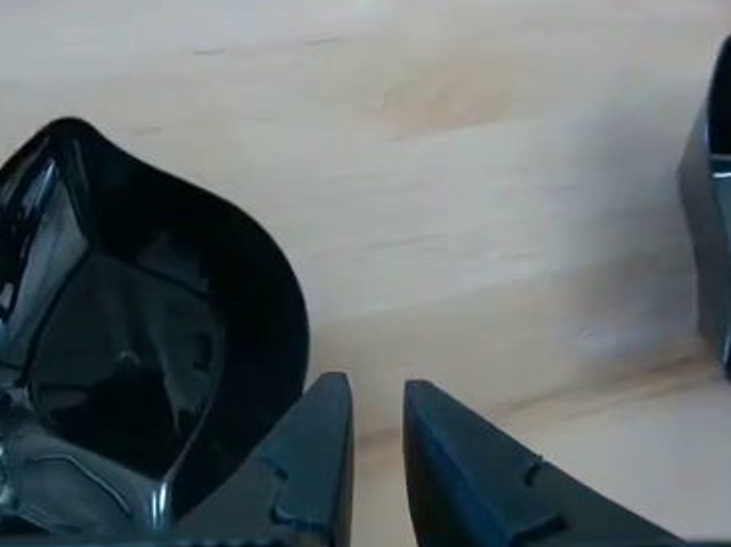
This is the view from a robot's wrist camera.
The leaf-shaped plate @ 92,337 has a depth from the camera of 15cm.
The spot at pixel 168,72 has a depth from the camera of 17cm.
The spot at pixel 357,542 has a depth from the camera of 16cm.
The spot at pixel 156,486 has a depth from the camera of 15cm.
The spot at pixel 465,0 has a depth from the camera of 19cm.
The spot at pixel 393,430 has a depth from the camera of 17cm.
